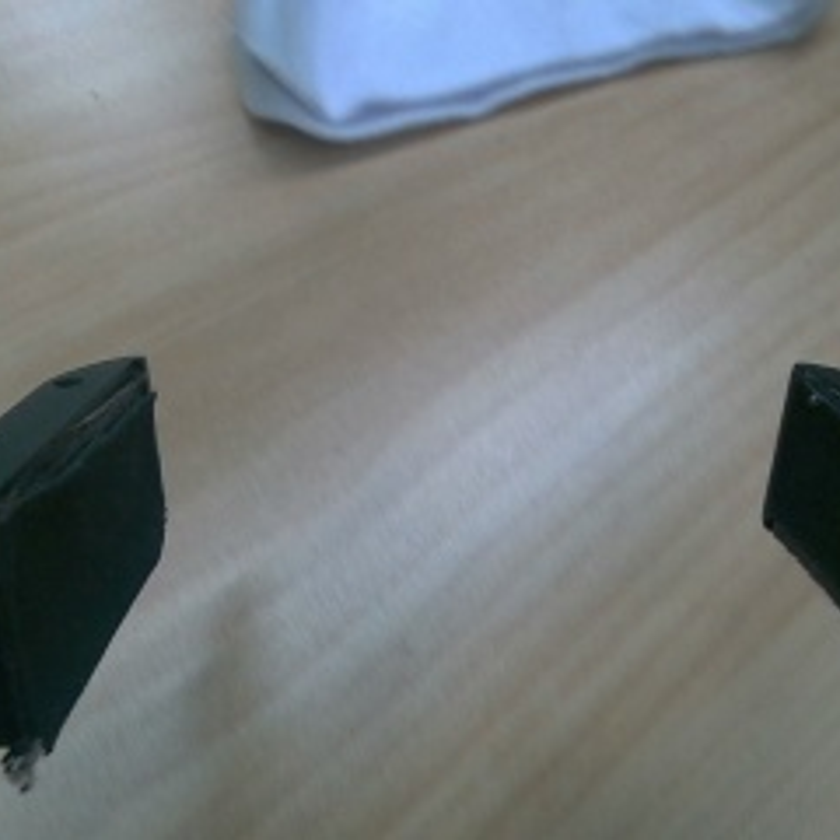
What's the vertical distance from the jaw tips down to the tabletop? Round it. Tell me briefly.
The tips are 4 centimeters up.

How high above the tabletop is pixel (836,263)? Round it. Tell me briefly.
Its height is 0 centimeters.

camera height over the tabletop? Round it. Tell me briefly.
It's 14 centimeters up.

